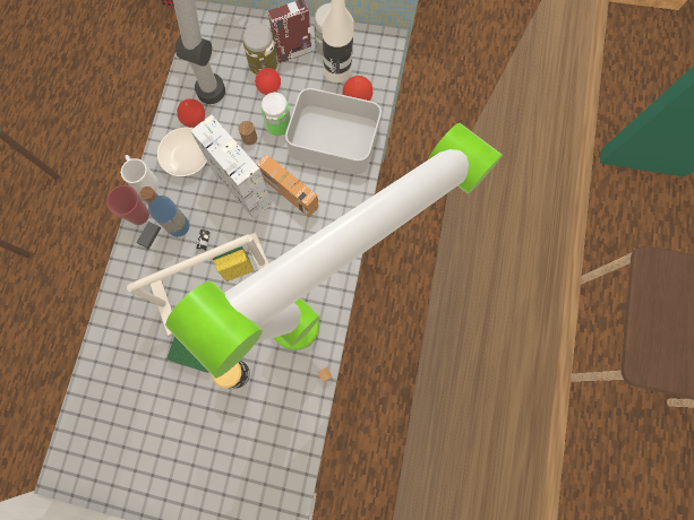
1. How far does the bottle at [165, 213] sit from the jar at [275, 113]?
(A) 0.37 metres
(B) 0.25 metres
(A) 0.37 metres
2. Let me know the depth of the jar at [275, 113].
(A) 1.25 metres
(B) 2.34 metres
(A) 1.25 metres
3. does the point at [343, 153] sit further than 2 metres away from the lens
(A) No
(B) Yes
(A) No
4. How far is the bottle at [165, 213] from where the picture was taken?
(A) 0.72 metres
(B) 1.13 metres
(B) 1.13 metres
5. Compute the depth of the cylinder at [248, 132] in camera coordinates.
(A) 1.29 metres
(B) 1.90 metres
(A) 1.29 metres
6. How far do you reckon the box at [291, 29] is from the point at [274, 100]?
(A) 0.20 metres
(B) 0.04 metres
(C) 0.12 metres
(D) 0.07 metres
(A) 0.20 metres
